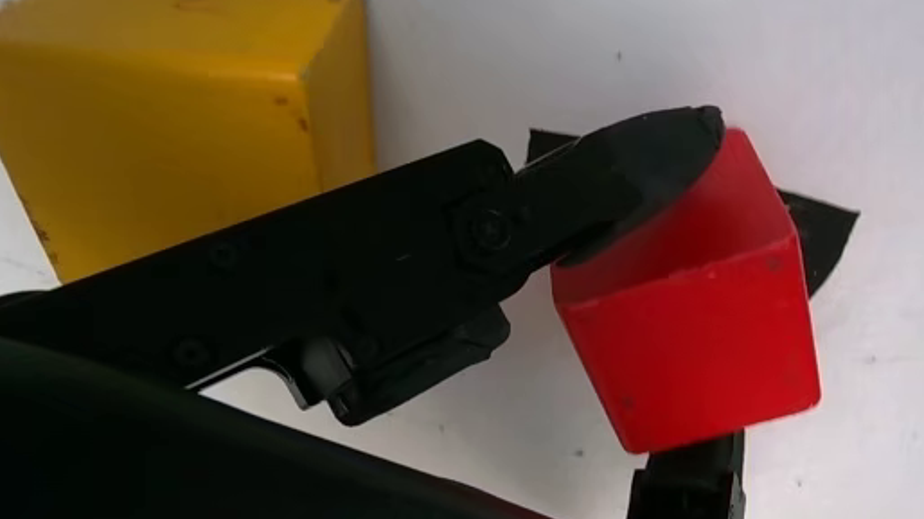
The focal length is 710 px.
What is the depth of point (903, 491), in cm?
26.5
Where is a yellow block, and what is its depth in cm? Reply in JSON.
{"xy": [164, 103], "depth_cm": 10.6}
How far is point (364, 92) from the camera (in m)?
0.146
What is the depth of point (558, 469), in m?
0.242
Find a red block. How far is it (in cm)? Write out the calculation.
Location: (687, 318)
Opposite edges: (580, 359), (799, 254)
Apparent size = sqrt((799 - 580)^2 + (359 - 254)^2) = 243 px
Physical size ≈ 4.4 cm
Distance from the camera = focal length * physical size / apparent size = 710 * 4.4 / 243 = 12.9 cm
